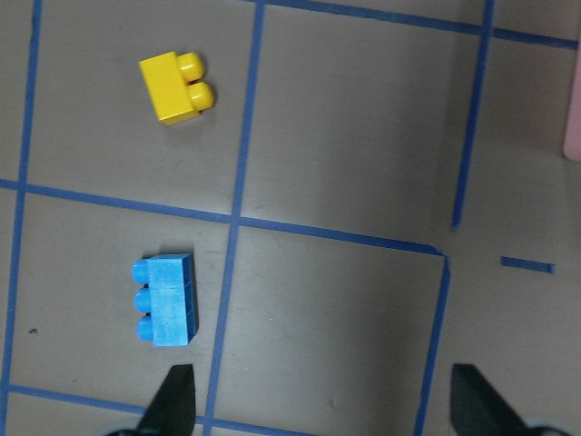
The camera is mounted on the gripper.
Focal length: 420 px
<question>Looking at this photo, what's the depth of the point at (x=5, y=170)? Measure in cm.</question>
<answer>46.4 centimetres from the camera.</answer>
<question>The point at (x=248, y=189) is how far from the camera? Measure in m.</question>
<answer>Around 0.463 metres.</answer>
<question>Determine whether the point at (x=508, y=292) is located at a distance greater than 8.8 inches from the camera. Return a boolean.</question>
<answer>True</answer>
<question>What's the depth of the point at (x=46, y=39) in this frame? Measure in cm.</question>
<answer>Around 45.3 centimetres.</answer>
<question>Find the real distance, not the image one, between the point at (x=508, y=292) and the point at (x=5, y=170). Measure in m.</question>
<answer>roughly 0.574 metres</answer>
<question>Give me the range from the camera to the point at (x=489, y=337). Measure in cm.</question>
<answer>Close to 47.2 centimetres.</answer>
